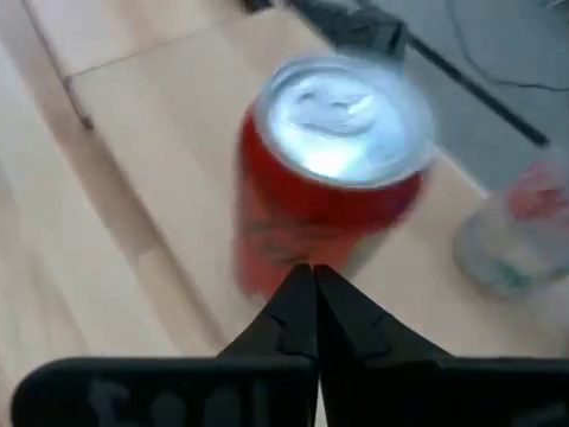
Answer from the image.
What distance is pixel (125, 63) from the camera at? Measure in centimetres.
28.7 cm
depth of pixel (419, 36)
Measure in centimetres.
184.7 cm
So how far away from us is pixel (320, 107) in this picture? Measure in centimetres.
12.0 cm
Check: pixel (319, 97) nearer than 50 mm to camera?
nope
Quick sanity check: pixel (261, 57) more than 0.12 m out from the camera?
yep
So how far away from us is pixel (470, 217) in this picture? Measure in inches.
10.0 in
